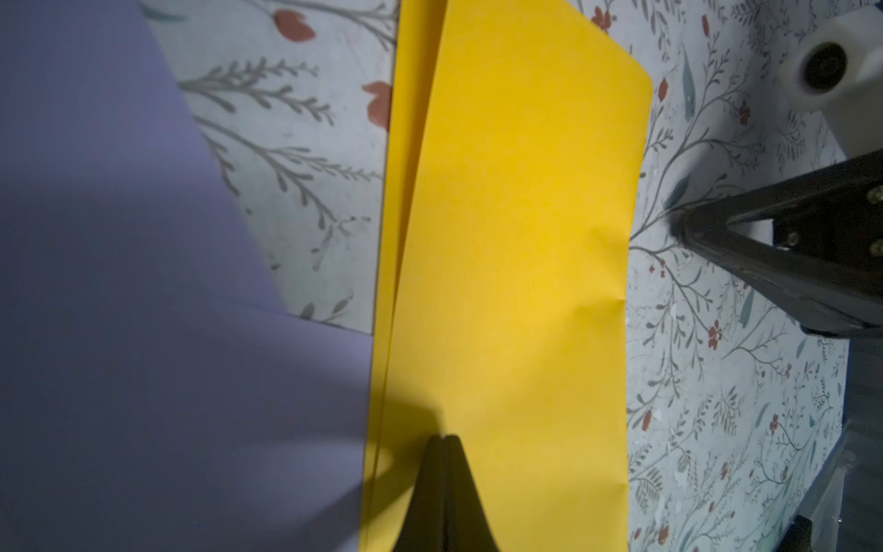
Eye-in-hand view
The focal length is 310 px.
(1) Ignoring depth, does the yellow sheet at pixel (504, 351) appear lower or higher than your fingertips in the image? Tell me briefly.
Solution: In the image, the yellow sheet at pixel (504, 351) appears higher than the fingertips.
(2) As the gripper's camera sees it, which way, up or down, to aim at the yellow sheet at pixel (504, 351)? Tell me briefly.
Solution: Up from the camera's view.
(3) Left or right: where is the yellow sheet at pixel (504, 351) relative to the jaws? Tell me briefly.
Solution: Right, as far as I can tell.
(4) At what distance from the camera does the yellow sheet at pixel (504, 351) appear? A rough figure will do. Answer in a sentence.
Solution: That's 4 inches.
